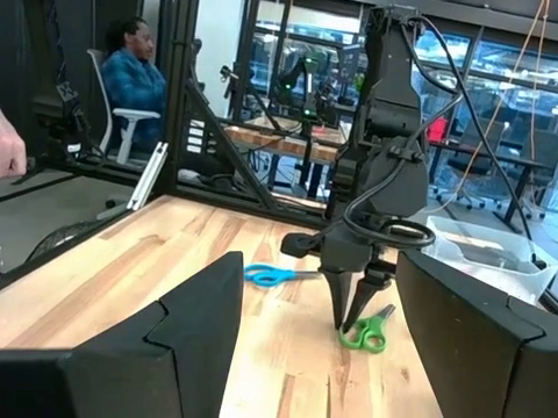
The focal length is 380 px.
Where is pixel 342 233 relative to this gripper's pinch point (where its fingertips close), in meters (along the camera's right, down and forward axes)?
(0.050, 0.008, 0.278)

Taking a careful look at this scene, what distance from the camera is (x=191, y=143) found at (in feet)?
2.645

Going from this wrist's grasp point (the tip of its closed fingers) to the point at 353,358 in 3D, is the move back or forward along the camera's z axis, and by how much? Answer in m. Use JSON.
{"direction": "forward", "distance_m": 0.306}

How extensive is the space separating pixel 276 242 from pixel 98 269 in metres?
0.289

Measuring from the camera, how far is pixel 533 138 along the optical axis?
3.687 meters

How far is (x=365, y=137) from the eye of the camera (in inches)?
16.56

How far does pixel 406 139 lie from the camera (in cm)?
38.7

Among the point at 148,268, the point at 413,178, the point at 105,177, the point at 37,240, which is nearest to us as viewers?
the point at 413,178

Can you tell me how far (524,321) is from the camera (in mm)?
63

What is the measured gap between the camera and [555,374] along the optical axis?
51 mm

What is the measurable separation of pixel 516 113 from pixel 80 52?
4118 millimetres

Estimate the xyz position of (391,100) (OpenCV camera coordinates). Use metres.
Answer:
(0.130, -0.126, 0.434)

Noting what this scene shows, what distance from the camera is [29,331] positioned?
1.209 ft

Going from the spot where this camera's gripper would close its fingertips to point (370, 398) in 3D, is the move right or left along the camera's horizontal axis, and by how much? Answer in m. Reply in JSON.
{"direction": "right", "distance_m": 0.073}

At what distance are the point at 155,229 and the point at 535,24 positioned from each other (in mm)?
4243

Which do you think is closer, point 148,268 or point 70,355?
point 70,355

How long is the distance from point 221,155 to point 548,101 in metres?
4.148

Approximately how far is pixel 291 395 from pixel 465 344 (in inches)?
12.49

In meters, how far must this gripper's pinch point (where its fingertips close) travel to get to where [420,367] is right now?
0.377

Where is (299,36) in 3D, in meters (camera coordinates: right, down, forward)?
(0.203, -1.710, 3.733)

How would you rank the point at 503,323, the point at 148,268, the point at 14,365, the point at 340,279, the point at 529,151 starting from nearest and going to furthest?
the point at 14,365, the point at 503,323, the point at 340,279, the point at 148,268, the point at 529,151

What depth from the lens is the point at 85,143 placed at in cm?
82.5

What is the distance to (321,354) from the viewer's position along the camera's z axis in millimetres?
412

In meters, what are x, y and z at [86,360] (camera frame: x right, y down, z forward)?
(-0.019, 0.015, 0.038)

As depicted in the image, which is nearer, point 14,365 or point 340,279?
point 14,365

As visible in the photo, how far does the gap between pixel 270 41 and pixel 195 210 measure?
11.164ft

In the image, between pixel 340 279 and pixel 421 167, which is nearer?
pixel 421 167
